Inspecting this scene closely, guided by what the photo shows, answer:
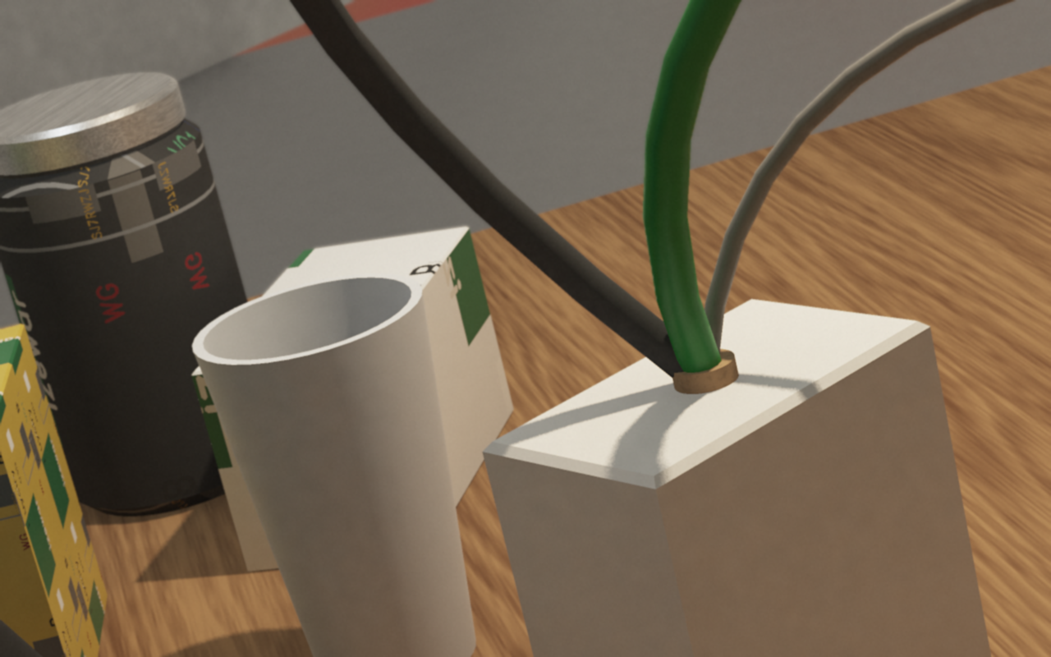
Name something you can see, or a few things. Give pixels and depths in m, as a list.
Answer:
- jar (117, 282): 0.876 m

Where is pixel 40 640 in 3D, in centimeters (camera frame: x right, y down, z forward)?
(-14.1, 9.1, 75.0)

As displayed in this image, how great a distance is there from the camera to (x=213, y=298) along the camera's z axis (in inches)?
35.27

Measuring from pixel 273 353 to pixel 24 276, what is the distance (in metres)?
0.170

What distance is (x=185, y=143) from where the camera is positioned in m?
0.887

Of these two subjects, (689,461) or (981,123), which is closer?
(689,461)

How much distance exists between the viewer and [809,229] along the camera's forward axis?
104.6 centimetres

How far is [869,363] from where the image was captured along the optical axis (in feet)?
1.973

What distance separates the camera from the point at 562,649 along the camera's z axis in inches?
24.04

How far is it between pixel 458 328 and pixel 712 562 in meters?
0.316

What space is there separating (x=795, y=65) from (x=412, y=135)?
12.143 ft

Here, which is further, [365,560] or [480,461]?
[480,461]

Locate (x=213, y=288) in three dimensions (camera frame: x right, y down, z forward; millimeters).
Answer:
(-109, -14, 896)

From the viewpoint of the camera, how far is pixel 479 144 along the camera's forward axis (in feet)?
13.811

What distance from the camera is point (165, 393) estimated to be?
35.05 inches

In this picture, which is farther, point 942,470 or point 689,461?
point 942,470

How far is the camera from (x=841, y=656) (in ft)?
1.987

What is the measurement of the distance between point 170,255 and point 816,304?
0.802ft
